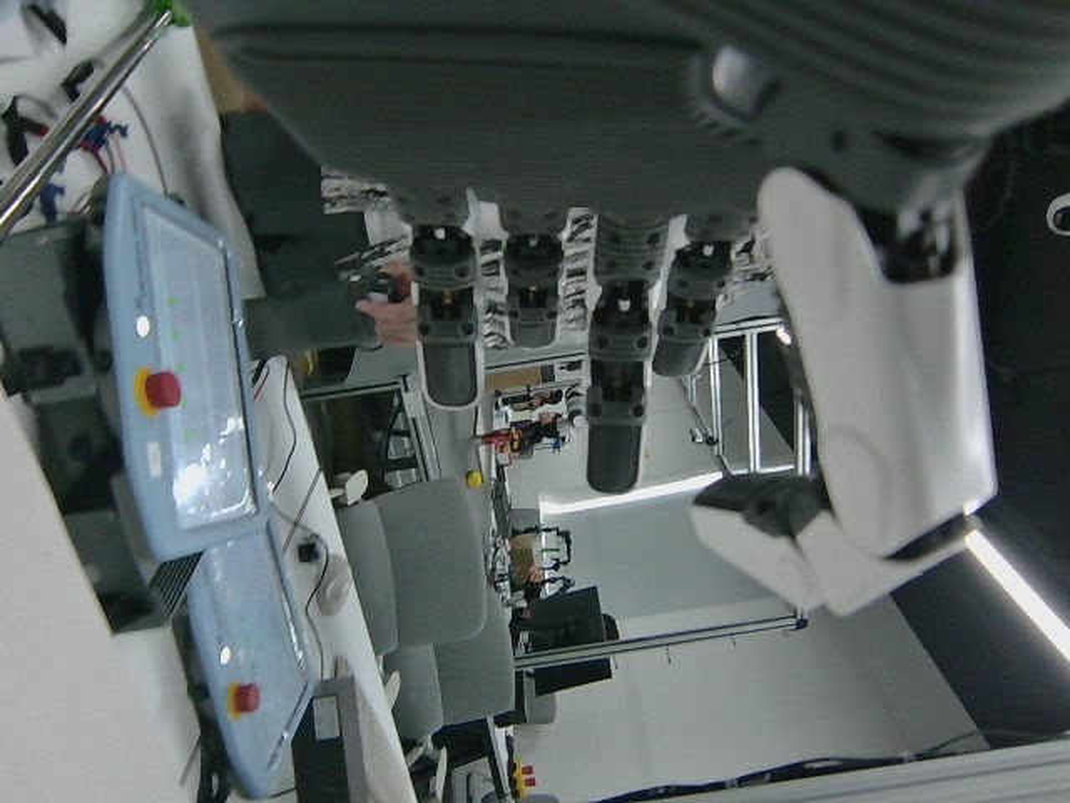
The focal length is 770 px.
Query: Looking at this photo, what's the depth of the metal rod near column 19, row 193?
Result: It's roughly 19.7 inches from the lens.
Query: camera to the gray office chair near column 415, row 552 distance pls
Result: 82.2 inches.
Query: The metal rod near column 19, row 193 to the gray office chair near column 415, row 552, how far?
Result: It comes to 66.1 inches.
